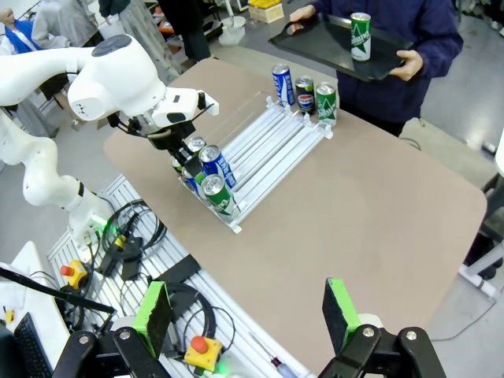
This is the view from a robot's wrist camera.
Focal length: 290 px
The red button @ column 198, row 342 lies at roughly 62.3 centimetres from the camera.
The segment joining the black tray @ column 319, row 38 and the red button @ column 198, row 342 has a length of 88.2 centimetres.
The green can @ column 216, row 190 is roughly 4.7 centimetres across.
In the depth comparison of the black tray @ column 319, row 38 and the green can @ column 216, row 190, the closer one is the green can.
